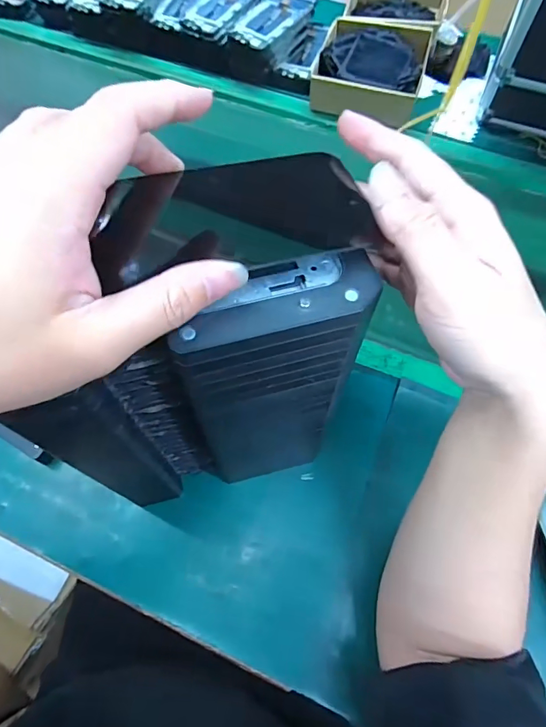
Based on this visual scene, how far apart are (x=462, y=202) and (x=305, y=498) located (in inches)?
12.25

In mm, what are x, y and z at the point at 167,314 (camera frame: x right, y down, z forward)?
(-40, -19, 162)

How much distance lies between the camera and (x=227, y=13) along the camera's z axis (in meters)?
0.72

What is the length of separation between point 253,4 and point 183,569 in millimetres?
869

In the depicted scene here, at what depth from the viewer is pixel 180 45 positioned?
761 millimetres

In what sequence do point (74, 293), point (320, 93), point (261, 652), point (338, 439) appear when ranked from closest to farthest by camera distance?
point (74, 293) < point (261, 652) < point (338, 439) < point (320, 93)

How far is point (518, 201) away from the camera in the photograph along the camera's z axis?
0.66 meters

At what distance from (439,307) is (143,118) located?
0.448 ft

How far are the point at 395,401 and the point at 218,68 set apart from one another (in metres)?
0.69

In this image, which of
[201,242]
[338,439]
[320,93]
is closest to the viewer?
[201,242]

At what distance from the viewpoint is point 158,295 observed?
0.16 m

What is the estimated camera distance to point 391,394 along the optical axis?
0.47 meters

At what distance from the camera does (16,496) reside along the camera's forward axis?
0.43 metres

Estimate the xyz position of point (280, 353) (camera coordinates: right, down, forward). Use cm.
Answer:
(0.4, -0.5, 21.6)

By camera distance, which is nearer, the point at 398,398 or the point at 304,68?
the point at 398,398

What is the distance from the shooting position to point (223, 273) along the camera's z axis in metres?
0.17

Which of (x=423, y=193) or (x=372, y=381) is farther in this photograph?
(x=372, y=381)

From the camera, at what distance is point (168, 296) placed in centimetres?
16.0

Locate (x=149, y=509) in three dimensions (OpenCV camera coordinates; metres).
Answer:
(-0.120, 0.141, 0.416)

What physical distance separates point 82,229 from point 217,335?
0.229 feet

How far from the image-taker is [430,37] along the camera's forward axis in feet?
2.29

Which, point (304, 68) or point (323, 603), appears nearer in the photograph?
point (323, 603)

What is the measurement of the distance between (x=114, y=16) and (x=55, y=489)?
0.79 m
